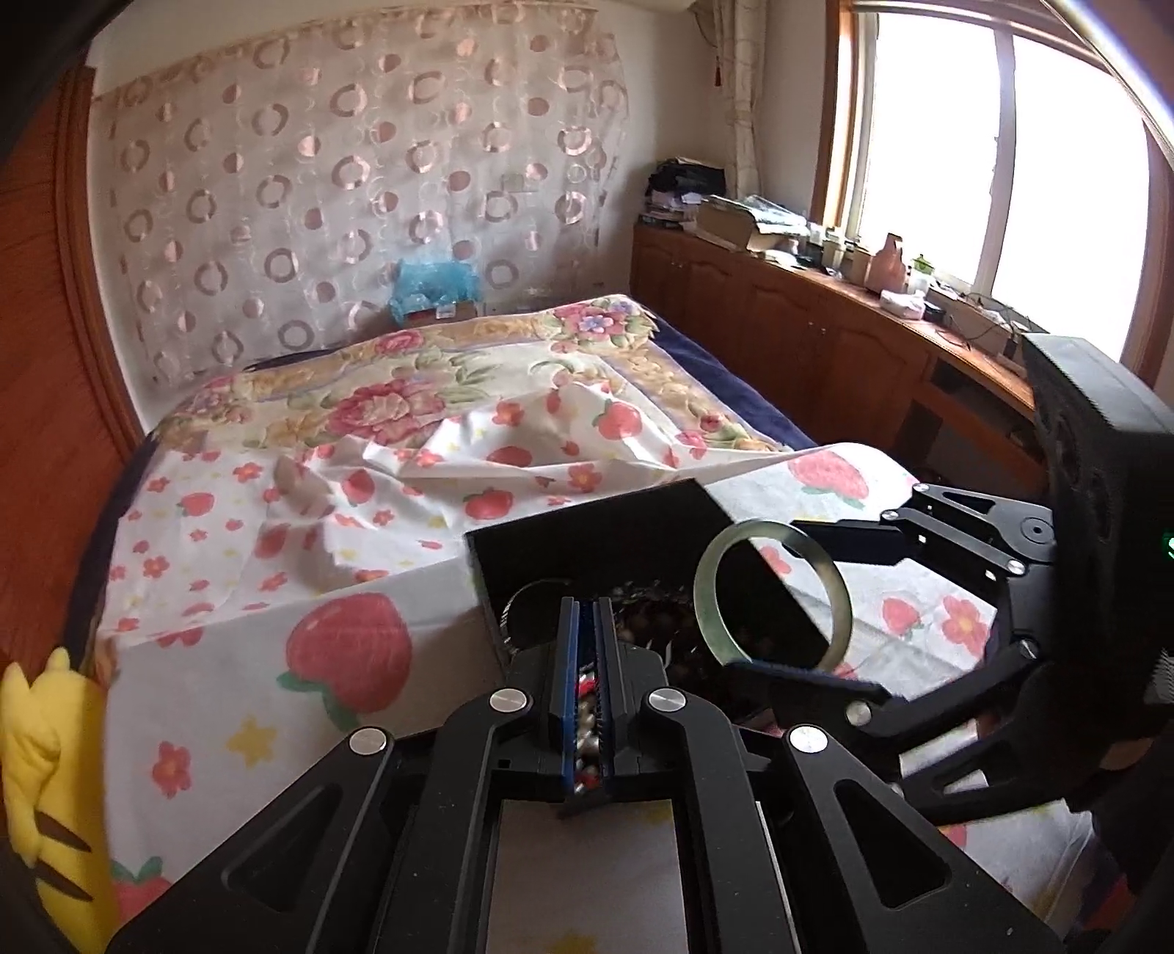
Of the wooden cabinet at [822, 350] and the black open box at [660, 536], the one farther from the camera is the wooden cabinet.
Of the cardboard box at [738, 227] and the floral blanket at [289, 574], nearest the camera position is the floral blanket.
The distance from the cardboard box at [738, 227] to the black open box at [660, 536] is 162 cm.
